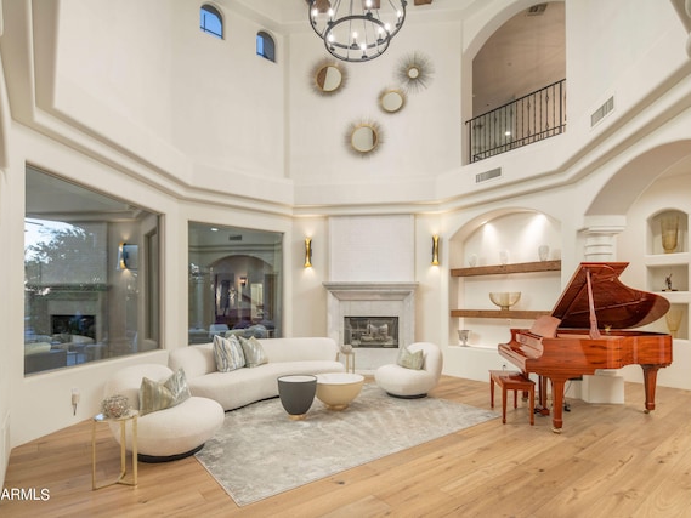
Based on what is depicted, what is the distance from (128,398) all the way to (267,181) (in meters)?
4.88

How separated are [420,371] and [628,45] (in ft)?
14.4

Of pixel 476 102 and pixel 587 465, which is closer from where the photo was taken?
pixel 587 465

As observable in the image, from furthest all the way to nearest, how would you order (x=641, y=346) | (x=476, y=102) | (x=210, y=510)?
(x=476, y=102) → (x=641, y=346) → (x=210, y=510)

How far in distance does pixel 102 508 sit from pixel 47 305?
2661mm

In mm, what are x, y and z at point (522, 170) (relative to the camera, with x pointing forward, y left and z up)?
(6472, -2582, 1290)

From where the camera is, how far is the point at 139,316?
619 centimetres

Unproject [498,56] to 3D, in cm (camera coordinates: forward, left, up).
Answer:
(983, -338, 448)

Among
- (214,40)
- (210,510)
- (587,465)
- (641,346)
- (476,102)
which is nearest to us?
(210,510)

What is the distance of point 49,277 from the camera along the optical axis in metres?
4.81

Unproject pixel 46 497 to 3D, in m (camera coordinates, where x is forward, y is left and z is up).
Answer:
(3.09, 2.05, -1.64)

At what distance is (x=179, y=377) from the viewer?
4.04 m

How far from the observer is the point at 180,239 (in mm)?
6896

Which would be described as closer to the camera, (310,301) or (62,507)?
(62,507)

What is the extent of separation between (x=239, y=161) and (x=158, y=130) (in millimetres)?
1544

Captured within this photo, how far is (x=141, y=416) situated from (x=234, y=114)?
5.54 metres

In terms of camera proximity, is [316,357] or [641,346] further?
[316,357]

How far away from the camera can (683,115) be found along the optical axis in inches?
152

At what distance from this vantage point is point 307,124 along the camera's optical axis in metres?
8.37

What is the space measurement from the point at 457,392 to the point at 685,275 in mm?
4025

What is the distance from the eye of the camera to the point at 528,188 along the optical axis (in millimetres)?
6502

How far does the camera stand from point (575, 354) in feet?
14.3

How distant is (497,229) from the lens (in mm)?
7620
